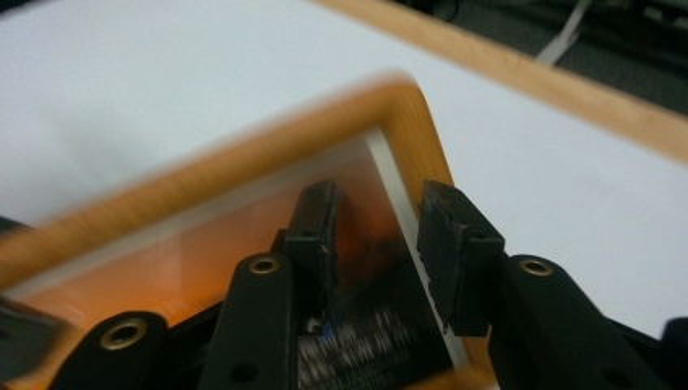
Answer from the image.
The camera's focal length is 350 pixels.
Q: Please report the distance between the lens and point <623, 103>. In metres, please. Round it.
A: 0.33 m.
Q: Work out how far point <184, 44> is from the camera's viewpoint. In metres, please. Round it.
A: About 0.34 m.
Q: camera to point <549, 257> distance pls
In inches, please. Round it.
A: About 9 in.
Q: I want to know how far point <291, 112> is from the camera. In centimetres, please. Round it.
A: Somewhere near 29 cm.
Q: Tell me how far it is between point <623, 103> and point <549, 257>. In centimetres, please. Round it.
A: Just about 22 cm.
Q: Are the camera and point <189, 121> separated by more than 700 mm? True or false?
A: false
